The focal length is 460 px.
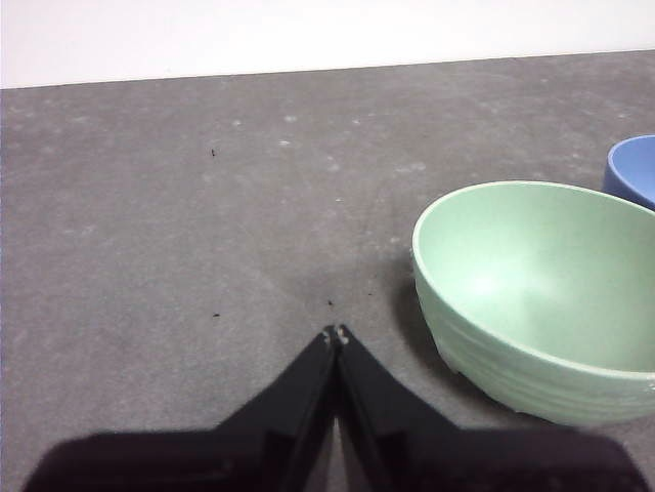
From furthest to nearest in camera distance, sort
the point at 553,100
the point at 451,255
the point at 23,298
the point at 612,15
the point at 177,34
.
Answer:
the point at 612,15, the point at 177,34, the point at 553,100, the point at 23,298, the point at 451,255

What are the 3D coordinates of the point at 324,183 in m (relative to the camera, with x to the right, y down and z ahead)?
(-0.010, -0.059, 0.435)

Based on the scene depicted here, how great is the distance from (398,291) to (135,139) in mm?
357

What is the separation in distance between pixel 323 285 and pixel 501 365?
15.2 centimetres

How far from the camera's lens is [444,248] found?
274 mm

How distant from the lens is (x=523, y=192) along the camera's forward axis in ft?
0.948

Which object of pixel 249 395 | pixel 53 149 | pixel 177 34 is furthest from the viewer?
pixel 177 34

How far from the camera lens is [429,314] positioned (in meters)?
0.226

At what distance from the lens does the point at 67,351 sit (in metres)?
0.272

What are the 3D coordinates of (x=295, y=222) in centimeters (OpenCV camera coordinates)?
(-3.3, -2.0, 38.3)

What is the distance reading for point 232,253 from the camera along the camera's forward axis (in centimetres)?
34.8

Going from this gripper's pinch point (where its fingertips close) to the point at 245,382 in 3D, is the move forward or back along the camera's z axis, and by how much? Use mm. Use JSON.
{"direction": "forward", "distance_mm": 123}

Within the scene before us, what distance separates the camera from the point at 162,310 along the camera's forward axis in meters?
0.300

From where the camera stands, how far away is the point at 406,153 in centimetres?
49.0

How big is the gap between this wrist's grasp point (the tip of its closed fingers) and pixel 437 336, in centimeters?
10.9

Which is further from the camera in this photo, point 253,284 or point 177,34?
point 177,34

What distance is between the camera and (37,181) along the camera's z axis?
0.433m

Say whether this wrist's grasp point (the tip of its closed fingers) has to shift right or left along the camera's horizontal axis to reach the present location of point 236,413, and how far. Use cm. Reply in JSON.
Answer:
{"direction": "left", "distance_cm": 1.8}

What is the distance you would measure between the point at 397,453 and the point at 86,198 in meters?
0.421

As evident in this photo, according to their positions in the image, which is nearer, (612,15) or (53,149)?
(53,149)

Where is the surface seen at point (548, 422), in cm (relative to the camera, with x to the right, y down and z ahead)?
(10.5, 8.7, 23.1)

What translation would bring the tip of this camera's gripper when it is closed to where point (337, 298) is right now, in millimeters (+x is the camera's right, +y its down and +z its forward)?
(1, 8, 178)

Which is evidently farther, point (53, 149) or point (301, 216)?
point (53, 149)

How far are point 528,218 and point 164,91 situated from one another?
1.751 ft

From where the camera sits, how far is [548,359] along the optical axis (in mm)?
174

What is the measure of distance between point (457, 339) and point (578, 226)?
0.133 meters

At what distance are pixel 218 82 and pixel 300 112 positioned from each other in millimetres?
172
